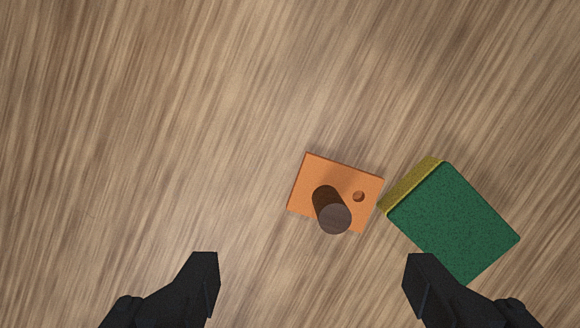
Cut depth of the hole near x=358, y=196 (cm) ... 0.8
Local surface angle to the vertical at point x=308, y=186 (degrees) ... 90
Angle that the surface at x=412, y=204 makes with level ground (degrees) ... 0
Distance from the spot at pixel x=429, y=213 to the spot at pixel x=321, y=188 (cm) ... 8.5
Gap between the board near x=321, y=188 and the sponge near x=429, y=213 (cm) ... 0.5
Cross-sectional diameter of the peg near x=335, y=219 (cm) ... 2.3
